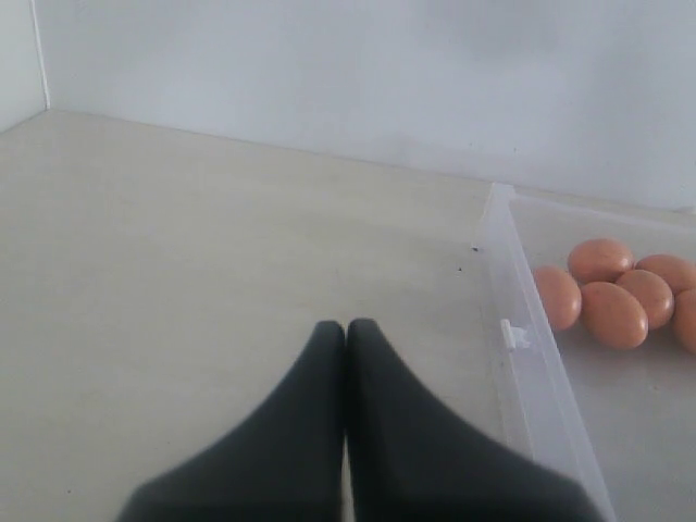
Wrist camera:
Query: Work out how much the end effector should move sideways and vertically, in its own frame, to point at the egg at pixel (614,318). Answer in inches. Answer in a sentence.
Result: To line the gripper up with the egg at pixel (614,318) in its own frame, it should move 5.4 in to the right and 2.6 in down.
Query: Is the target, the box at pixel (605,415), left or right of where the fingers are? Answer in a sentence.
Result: The lateral correction needed for the box is to the right.
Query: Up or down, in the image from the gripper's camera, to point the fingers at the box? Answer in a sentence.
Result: In the gripper's camera frame, the direction toward the box is down.
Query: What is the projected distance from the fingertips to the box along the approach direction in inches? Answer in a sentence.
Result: Projected onto the approach axis, the distance from the fingertips to the box comes to 4.2 in.
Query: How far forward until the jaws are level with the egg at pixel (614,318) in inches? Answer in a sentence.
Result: The egg at pixel (614,318) lies ahead of the gripper tips, along the gripper axis, by 5.7 in.
